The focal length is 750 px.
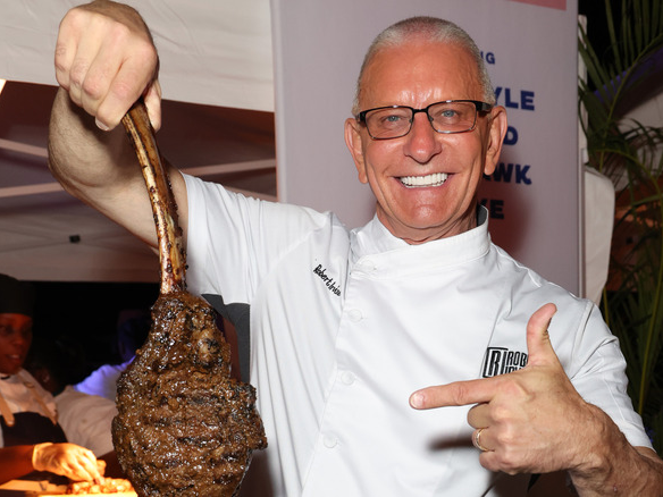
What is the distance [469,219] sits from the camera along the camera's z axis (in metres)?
2.12

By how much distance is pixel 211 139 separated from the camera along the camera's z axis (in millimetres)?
4827

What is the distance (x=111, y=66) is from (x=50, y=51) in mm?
1665

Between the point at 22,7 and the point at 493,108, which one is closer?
the point at 493,108

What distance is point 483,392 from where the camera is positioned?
4.18 feet

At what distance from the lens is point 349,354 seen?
1.89 m

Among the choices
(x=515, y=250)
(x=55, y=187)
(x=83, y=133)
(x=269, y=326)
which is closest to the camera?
(x=83, y=133)

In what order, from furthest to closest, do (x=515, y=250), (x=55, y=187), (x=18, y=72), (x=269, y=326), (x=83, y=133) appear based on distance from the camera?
(x=55, y=187)
(x=515, y=250)
(x=18, y=72)
(x=269, y=326)
(x=83, y=133)

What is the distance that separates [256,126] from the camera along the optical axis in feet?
15.3

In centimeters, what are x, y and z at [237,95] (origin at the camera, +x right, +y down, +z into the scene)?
(-38, -62, 307)

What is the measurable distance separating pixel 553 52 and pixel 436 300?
2.15m

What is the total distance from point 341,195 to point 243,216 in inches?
44.1

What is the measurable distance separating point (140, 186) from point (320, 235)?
550 mm

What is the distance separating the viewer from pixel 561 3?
144 inches

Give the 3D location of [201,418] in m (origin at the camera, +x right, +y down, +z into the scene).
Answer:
(-0.18, 0.24, 1.06)

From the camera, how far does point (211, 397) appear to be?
1078 millimetres

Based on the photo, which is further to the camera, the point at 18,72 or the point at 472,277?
the point at 18,72

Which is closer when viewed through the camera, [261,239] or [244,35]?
[261,239]

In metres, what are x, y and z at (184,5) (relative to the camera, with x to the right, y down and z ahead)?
(-0.57, -0.95, 2.95)

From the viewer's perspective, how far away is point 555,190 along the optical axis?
3606 mm

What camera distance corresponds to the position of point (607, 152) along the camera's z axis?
4614 mm

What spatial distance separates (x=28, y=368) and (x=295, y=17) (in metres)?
3.48

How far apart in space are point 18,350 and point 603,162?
3.69 metres
